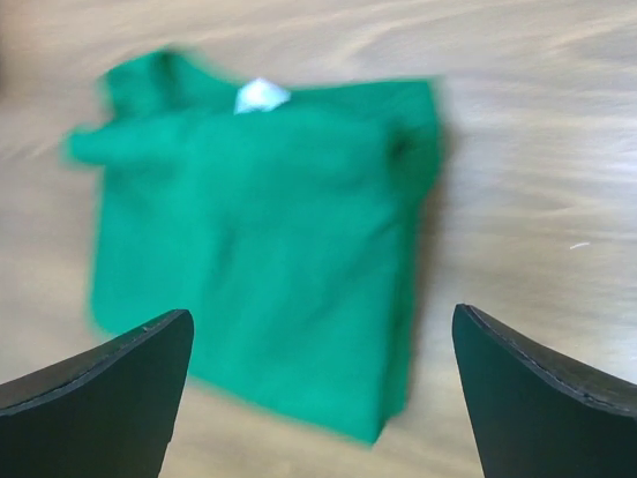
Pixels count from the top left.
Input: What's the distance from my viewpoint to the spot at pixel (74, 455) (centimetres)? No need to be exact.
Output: About 8 cm
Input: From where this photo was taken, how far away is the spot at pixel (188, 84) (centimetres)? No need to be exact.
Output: About 31 cm
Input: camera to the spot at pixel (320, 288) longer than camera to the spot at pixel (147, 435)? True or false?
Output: True
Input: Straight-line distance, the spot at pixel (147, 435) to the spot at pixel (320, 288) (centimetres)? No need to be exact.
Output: About 15 cm
